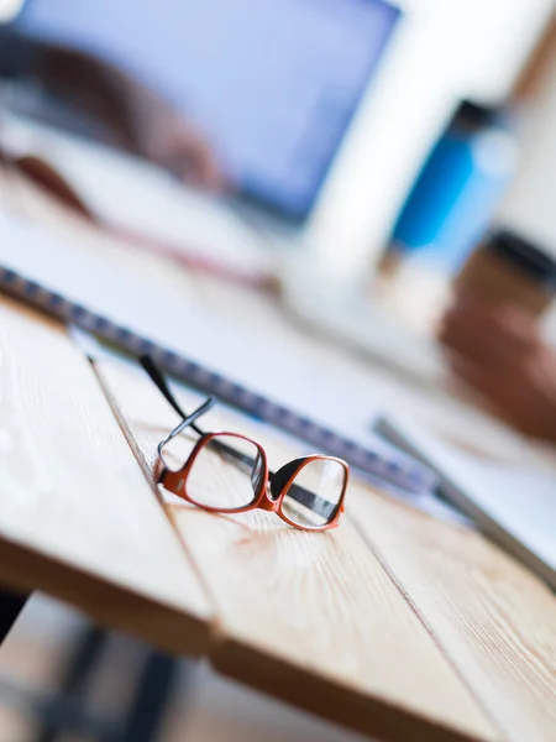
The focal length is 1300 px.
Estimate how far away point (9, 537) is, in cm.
67.6
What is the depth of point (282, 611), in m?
0.747
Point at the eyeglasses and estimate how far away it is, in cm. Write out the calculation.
Location: (246, 473)
Edge pixels: (164, 438), (340, 512)
Size in pixels = √((340 − 164)² + (512 − 438)²) = 191 px
Real size ≈ 13.1 cm
Distance from the camera = focal length × real size / size in pixels = 1300 × 13.1 / 191 = 89.2 cm
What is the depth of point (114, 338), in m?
1.087
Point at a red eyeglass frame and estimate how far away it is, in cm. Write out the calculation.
Location: (265, 477)
Edge pixels: (139, 359), (339, 520)
Size in pixels = √((339 − 139)² + (520 − 359)²) = 257 px
Real size ≈ 17.2 cm
Distance from the camera = focal length × real size / size in pixels = 1300 × 17.2 / 257 = 87.0 cm
